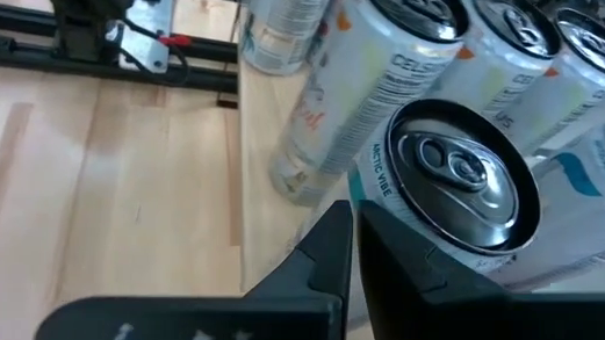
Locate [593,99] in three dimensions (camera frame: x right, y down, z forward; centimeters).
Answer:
(16.1, -3.9, 19.6)

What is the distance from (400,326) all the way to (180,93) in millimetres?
448

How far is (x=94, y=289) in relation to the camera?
1.098ft

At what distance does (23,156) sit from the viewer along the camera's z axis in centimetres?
37.3

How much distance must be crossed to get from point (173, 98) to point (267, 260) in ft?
0.961

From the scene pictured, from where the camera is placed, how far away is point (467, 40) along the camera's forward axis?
0.174m

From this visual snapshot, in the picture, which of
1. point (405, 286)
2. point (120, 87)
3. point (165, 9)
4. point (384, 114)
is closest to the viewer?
point (405, 286)

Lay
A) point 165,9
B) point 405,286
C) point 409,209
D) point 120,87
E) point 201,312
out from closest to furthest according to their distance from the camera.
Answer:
point 201,312
point 405,286
point 409,209
point 120,87
point 165,9

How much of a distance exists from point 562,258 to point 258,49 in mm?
247

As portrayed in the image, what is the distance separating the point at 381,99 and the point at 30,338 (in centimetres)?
32.2

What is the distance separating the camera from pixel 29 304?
316 mm

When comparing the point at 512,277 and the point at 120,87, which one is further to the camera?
the point at 120,87

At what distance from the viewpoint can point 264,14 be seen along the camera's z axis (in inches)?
10.91

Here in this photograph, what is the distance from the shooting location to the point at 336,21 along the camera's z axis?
168 mm

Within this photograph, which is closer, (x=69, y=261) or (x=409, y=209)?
(x=409, y=209)

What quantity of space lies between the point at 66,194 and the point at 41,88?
132 millimetres

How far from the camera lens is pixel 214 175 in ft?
1.392

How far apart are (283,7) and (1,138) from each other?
0.307 metres

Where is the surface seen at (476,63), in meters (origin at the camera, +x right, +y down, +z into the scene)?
(0.085, -0.052, 0.176)

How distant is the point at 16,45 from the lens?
0.407m

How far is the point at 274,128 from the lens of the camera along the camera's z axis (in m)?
0.296

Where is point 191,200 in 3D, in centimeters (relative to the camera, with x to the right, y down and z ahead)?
(-11.5, 3.1, 40.2)

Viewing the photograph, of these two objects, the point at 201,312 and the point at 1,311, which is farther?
the point at 1,311
